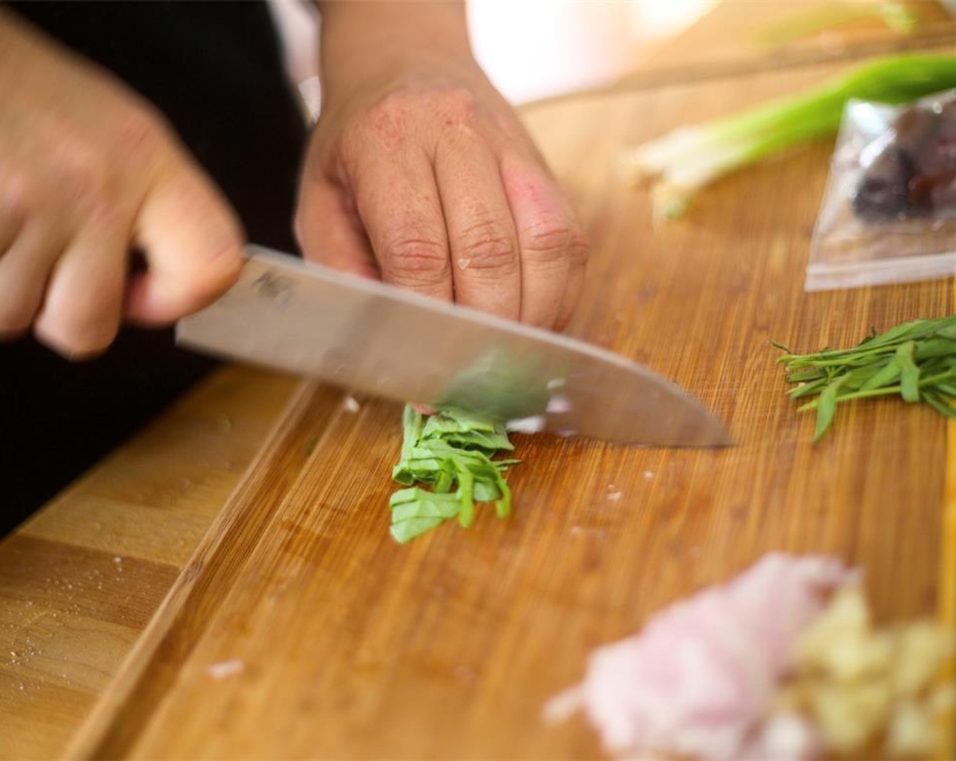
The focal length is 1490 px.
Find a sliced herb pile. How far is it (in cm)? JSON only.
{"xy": [449, 471], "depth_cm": 50.6}
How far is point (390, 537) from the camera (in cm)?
50.1
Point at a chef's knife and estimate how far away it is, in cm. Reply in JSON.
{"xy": [440, 357], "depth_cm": 48.7}
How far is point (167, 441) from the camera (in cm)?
61.8
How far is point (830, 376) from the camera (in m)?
0.503
